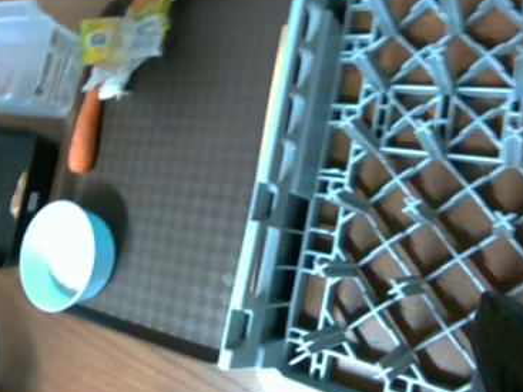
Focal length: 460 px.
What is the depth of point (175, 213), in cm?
50.1
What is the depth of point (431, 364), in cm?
34.9
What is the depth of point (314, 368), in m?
0.382
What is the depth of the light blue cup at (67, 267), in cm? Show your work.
Physical size ≈ 11.9 cm
Edges: (67, 201), (67, 307)
Size in the image = 307 - 201 = 106 px
Distance = focal length · physical size / size in the image = 460 · 11.9 / 106 = 51.6 cm
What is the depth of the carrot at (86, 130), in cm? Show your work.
Physical size ≈ 11.1 cm
Edges: (78, 173), (96, 87)
Size in the image = √((96 - 78)² + (173 - 87)²) = 88 px
Distance = focal length · physical size / size in the image = 460 · 11.1 / 88 = 58.0 cm
